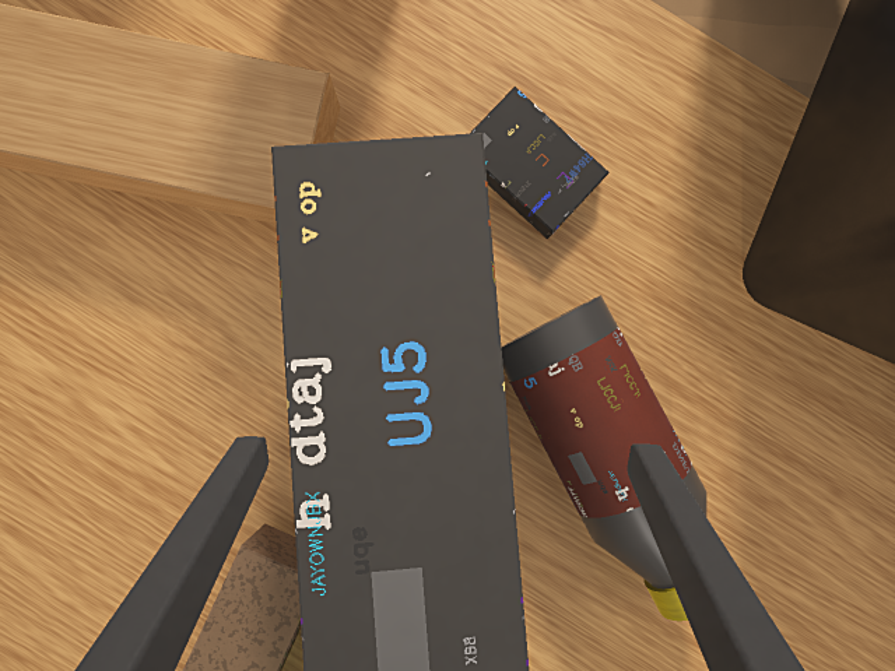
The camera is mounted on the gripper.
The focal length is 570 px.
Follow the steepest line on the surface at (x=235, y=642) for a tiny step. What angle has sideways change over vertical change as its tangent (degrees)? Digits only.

90

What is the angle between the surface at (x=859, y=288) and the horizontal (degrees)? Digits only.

90

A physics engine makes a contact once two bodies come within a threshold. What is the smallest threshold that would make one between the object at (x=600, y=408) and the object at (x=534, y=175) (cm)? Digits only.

3.5

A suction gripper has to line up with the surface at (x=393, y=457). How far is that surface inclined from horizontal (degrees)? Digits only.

0

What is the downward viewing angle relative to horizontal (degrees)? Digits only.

86

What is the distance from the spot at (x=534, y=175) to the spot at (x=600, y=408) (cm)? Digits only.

11.2

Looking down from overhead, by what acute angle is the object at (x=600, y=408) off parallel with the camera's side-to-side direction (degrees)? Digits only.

62

